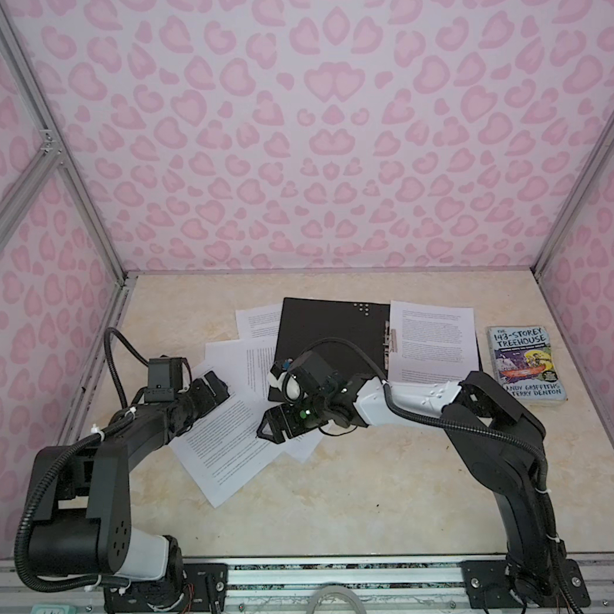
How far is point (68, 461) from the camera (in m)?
0.489
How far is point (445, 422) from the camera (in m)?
0.528
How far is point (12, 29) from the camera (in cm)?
79.4
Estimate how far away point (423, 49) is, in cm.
85.0
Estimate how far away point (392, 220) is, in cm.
114.1
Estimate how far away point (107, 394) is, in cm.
100.6
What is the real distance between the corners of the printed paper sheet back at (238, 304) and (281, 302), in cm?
11.3
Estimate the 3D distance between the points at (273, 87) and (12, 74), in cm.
49.2
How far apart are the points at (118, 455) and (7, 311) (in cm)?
54.0
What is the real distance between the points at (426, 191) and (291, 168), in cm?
33.9
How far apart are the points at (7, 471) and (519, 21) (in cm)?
126.7
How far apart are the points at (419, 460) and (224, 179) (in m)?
0.768
